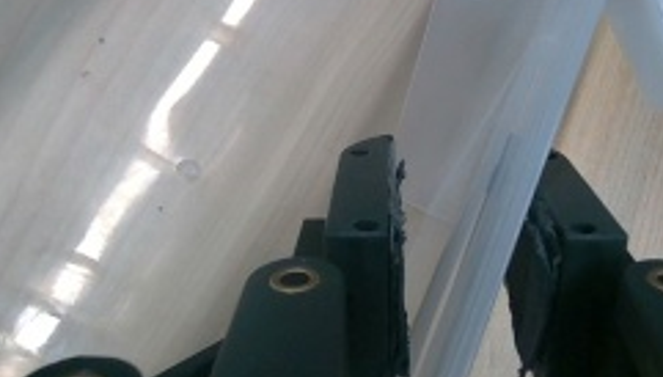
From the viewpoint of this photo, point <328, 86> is 19.4 centimeters away.
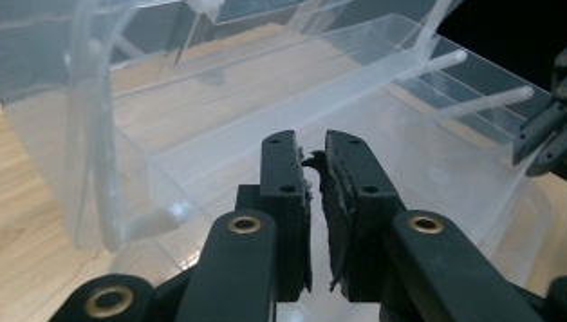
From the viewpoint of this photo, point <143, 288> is 6.2 centimeters away.
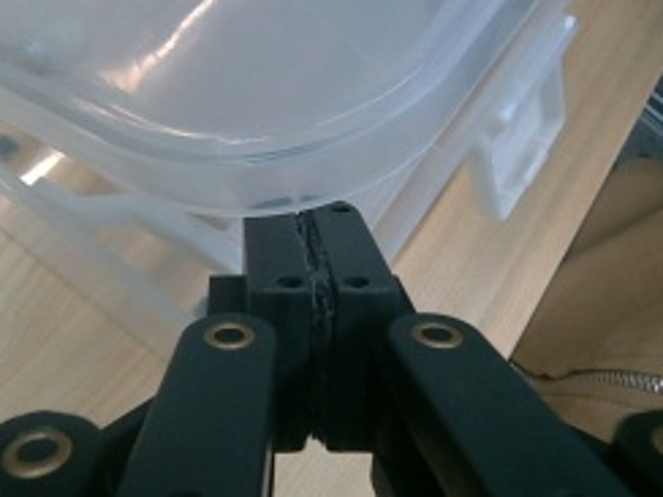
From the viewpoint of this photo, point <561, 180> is 34.9 centimeters away.
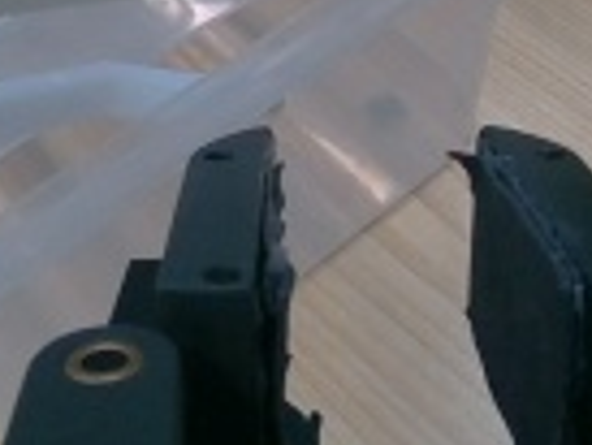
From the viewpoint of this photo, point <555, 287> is 7.8 centimeters away.
